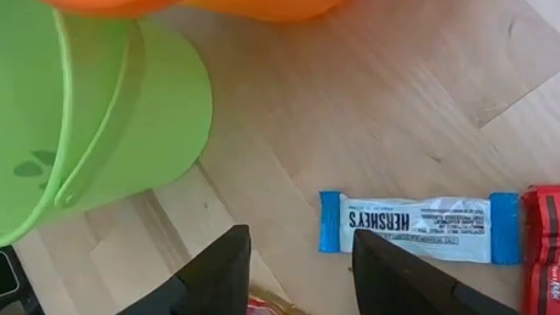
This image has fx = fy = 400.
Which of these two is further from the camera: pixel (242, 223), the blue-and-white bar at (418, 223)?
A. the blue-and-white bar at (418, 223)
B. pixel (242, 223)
B
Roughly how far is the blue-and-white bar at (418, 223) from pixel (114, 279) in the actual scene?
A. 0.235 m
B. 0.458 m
A
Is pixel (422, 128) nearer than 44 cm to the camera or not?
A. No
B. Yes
B
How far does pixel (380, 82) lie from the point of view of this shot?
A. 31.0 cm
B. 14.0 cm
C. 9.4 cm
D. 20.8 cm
D
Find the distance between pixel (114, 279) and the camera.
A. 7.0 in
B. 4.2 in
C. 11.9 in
C
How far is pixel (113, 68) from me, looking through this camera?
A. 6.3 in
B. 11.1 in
A
